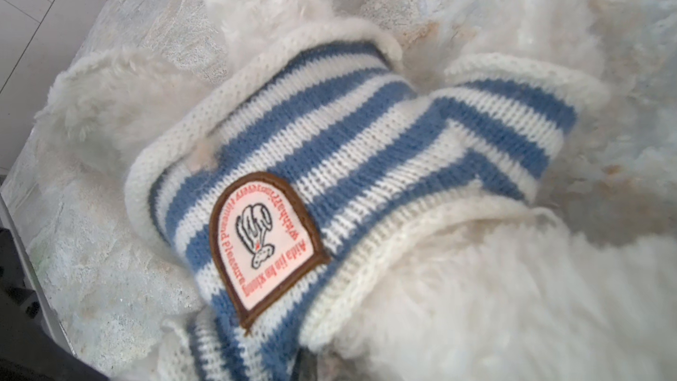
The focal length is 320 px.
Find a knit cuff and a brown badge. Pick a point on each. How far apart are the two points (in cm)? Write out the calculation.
Knit cuff: at (350, 29), depth ≈ 11.7 cm
Brown badge: at (266, 239), depth ≈ 8.7 cm
Gap in the image plane ≈ 7.2 cm
Depth gap = 11.7 - 8.7 = 3.0 cm
Total distance = √(gap in the image plane² + depth gap²) = √(7.2² + 3.0²) = 7.8 cm
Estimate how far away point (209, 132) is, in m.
0.107
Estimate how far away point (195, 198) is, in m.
0.103
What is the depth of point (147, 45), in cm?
38.9
